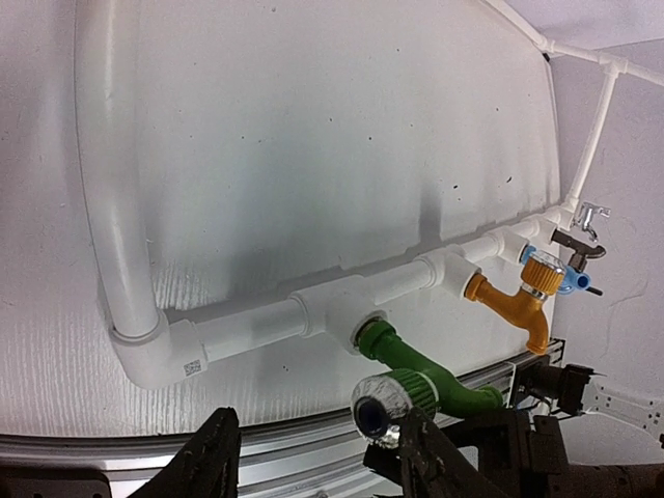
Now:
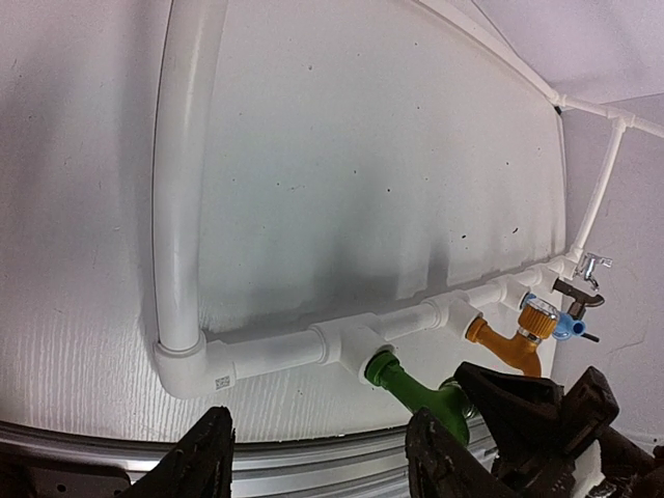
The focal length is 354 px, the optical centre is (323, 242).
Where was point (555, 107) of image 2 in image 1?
[543, 53]
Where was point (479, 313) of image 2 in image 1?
[478, 269]
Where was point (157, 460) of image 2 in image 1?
[137, 457]
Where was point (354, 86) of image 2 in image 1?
[325, 27]
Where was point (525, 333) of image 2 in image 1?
[529, 289]
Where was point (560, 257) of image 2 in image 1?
[556, 207]
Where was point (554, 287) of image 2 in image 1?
[552, 239]
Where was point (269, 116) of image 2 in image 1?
[228, 64]
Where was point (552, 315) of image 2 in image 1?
[558, 269]
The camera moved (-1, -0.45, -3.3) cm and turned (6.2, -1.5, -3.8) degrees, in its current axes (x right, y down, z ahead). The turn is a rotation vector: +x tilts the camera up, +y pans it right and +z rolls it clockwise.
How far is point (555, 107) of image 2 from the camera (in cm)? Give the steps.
In image 1: (543, 53)
Lens distortion: too large to triangulate
Depth by eye: about 75.1 cm
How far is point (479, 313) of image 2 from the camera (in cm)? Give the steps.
In image 1: (478, 269)
Lens distortion: too large to triangulate
Depth by eye: about 34.2 cm
